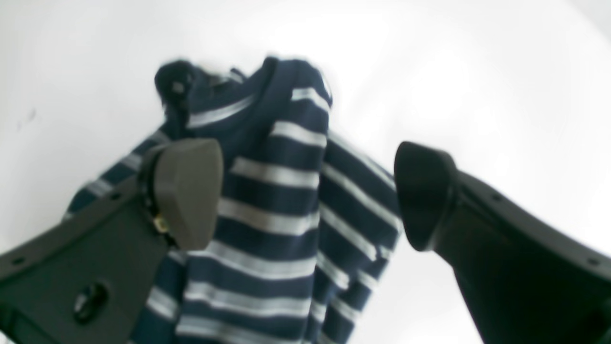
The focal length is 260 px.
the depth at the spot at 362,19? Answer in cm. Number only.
28.6
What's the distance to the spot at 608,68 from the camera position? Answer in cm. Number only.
28.6
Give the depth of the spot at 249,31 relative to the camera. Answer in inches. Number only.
10.9
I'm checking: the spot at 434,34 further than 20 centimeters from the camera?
yes
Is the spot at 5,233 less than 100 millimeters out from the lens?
no
